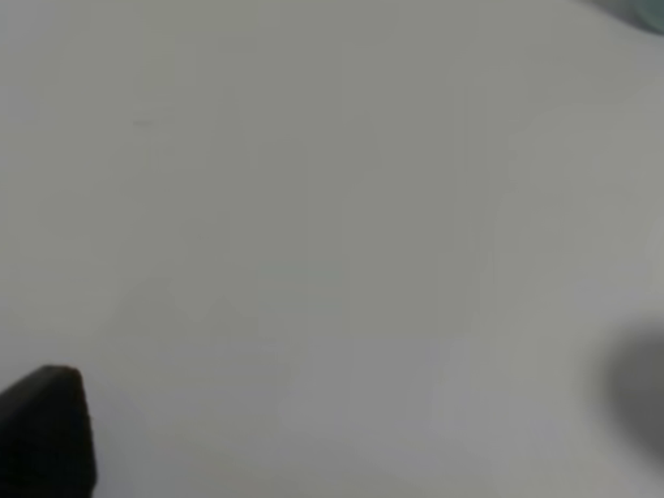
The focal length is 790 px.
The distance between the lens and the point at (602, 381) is 30 centimeters.
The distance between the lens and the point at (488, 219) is 33 centimeters.
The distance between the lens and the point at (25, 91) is 38 centimeters.
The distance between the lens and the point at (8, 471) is 10 centimeters.
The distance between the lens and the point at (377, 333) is 31 centimeters.
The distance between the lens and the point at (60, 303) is 33 centimeters.
